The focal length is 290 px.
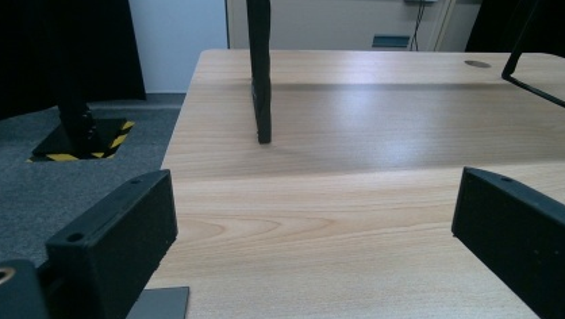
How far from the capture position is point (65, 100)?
1.17 m

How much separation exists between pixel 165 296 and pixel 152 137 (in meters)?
1.40

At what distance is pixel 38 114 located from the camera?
154.2cm

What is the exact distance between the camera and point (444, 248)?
161 mm

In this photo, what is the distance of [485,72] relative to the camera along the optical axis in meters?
0.48

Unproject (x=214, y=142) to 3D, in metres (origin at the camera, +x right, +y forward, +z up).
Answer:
(-0.057, 0.244, 0.014)

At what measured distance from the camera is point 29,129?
1.41 meters

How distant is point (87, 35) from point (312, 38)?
115.6cm

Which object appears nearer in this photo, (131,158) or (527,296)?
(527,296)

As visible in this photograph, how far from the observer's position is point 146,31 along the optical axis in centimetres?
150.7

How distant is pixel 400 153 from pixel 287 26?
1562 millimetres

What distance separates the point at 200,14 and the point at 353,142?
4.974 feet

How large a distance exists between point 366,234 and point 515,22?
66.73 inches

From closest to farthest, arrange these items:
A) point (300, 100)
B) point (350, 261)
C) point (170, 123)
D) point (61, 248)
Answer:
point (61, 248) → point (350, 261) → point (300, 100) → point (170, 123)

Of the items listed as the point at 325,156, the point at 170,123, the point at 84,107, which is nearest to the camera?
the point at 325,156

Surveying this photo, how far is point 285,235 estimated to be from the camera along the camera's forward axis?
0.536ft

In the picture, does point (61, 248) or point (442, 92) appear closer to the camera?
point (61, 248)

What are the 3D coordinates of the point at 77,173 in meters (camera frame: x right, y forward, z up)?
(-0.799, 1.137, -0.056)

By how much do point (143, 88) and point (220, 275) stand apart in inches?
67.35

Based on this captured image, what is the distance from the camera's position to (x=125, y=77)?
1564 mm

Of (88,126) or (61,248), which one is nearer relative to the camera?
(61,248)

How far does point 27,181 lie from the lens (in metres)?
1.08

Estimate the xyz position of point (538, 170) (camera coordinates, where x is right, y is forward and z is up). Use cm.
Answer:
(20.6, 23.4, -0.9)
